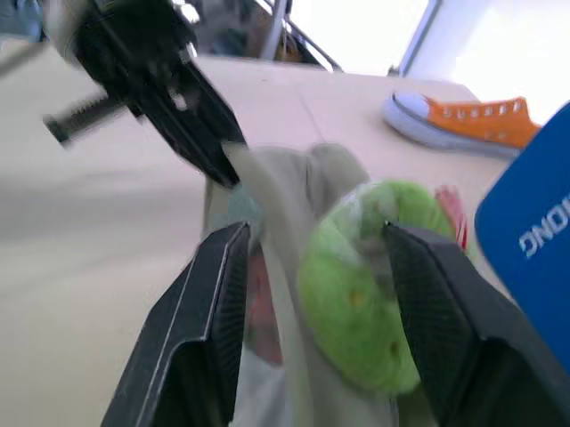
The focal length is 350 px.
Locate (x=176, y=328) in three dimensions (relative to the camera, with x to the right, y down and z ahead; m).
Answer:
(-0.018, 0.020, 0.060)

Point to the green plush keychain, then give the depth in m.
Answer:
(364, 284), 0.103 m

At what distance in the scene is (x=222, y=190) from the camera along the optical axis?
17.9 cm

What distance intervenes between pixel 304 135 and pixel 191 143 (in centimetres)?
32.2

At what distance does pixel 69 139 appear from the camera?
0.190 m

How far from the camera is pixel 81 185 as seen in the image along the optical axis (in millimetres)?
311

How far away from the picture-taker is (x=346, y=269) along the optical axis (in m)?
0.103

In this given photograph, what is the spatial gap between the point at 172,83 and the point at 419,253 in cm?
14.8

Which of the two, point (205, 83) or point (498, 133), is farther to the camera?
point (498, 133)

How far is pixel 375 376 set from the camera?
96mm

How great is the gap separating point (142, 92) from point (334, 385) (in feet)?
0.499

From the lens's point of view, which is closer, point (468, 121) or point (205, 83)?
point (205, 83)

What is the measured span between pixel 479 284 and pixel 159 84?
16.1 centimetres

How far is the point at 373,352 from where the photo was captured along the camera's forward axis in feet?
0.318

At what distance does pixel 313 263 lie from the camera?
0.104 metres

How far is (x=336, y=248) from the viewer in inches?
4.16

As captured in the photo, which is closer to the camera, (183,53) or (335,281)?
(335,281)

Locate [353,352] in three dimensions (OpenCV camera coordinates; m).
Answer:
(0.020, 0.039, 0.096)
